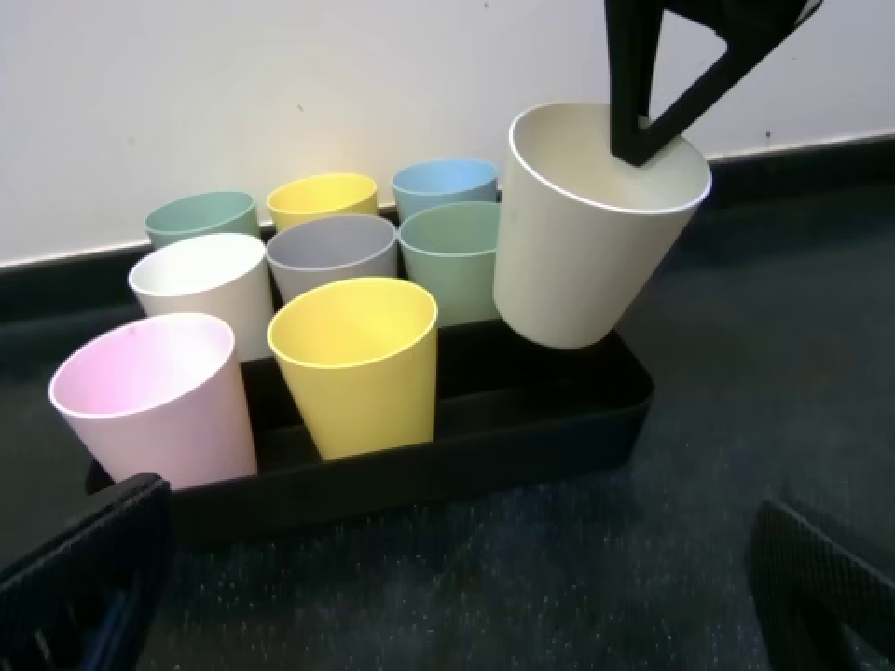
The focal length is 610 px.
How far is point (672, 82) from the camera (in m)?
0.49
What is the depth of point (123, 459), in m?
0.25
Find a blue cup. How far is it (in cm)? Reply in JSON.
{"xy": [444, 174], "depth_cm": 44.3}
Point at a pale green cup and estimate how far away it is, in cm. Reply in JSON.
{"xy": [448, 233], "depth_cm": 39.5}
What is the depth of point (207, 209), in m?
0.47
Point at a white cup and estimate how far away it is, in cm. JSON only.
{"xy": [597, 213], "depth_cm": 21.2}
